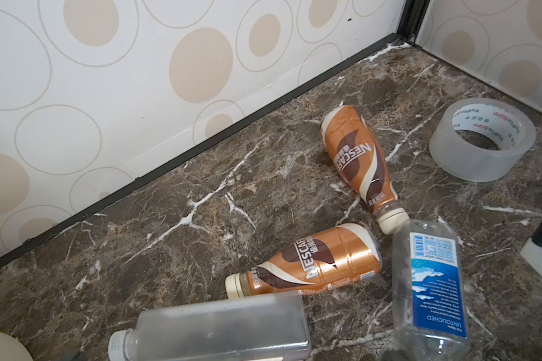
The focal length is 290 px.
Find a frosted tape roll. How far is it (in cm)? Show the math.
Position in the image: (487, 116)
Endpoints: (461, 178), (503, 102)
Apparent span = √((503 − 461)² + (178 − 102)²) = 87 px
True span ≈ 10.5 cm
Depth = focal length × true span ÷ apparent span = 290 × 10.5 ÷ 87 = 35.0 cm
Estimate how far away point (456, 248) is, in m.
0.289
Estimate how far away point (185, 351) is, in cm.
27.8
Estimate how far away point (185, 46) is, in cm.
40.1
